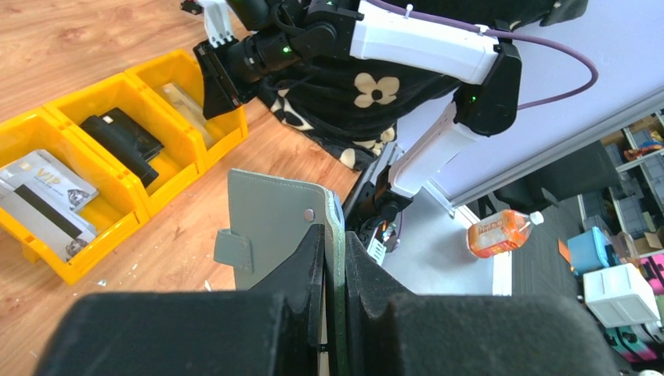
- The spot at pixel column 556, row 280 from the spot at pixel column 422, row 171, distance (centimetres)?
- 346.6 centimetres
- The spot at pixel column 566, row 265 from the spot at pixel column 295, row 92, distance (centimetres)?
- 399.3 centimetres
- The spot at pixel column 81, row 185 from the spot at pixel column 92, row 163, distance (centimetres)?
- 4.8 centimetres
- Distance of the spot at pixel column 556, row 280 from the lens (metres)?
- 3.280 metres
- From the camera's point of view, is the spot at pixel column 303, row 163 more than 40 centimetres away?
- yes
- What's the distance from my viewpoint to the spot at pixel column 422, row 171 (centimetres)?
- 59.1 centimetres
